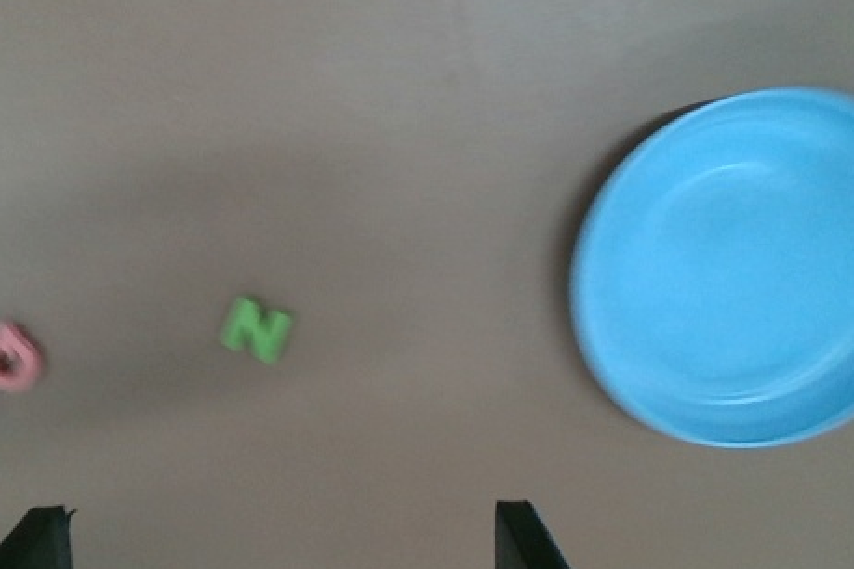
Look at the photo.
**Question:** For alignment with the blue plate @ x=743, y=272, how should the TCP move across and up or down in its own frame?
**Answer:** 244 mm to the right; 22 mm up

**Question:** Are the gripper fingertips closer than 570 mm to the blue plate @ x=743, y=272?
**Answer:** yes

